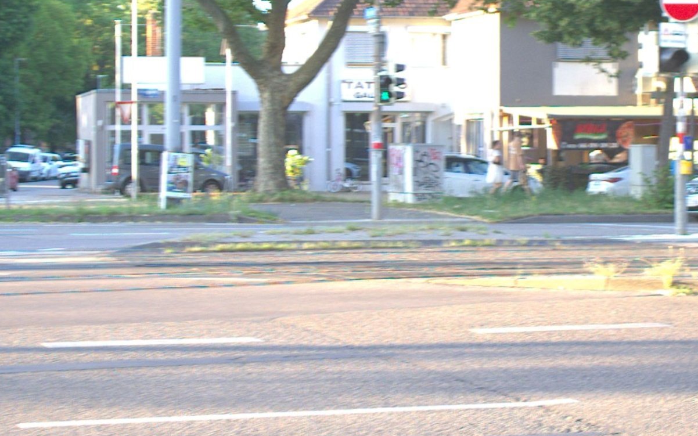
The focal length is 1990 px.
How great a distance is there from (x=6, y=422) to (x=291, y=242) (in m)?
11.6

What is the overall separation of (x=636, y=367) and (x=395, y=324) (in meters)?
2.29

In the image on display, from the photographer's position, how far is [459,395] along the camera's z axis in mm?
9824

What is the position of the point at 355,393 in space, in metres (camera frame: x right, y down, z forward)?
(0.03, 0.86, 9.84)

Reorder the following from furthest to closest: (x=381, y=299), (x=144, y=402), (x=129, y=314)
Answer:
(x=381, y=299) → (x=129, y=314) → (x=144, y=402)

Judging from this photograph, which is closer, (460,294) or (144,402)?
(144,402)

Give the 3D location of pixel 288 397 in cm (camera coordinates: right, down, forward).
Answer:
(-30, 87, 972)

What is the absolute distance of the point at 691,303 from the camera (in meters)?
14.2

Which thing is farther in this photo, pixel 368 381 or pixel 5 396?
pixel 368 381

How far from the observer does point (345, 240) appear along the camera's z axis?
67.5 ft

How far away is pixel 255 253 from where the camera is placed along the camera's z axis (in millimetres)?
18462

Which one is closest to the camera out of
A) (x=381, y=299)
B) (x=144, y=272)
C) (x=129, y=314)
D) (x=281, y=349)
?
(x=281, y=349)

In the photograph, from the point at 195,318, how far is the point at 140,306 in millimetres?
813

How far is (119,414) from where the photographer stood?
904cm

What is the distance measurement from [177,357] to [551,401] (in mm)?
2267

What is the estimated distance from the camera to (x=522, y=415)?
30.0 feet

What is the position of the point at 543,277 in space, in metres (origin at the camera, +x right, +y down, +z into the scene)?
(1.59, 0.48, 16.21)

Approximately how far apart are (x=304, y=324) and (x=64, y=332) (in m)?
1.59

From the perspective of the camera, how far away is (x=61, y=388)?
978 centimetres

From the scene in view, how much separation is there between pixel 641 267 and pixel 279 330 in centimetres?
527

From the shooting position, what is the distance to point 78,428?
866cm

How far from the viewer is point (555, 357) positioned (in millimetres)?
11271

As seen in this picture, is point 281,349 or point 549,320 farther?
point 549,320
